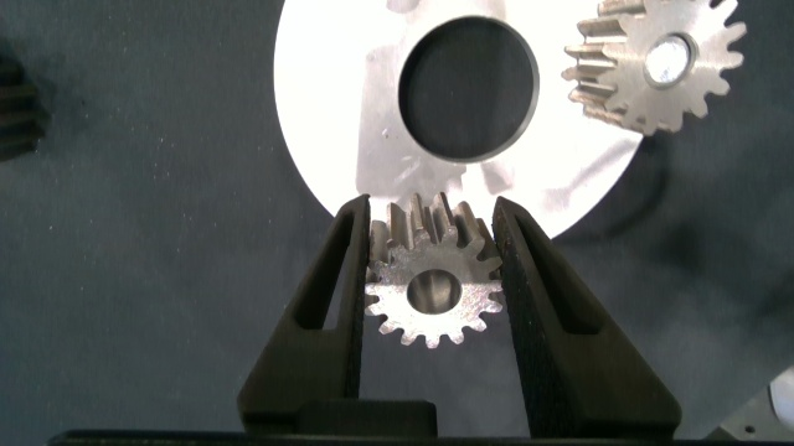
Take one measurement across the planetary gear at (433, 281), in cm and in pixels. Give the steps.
Actual size: about 4.6 cm
Opposite edges: (433, 201), (433, 347)
Size in pixels = 347 - 201 = 146 px
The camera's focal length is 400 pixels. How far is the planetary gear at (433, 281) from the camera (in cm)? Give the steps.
Distance = focal length * actual size / size in pixels = 400 * 4.6 / 146 = 12.6 cm
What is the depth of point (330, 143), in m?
0.15
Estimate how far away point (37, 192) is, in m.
0.16
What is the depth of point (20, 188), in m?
0.16
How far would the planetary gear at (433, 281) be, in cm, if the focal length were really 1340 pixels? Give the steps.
Distance = focal length * actual size / size in pixels = 1340 * 4.6 / 146 = 42.2 cm
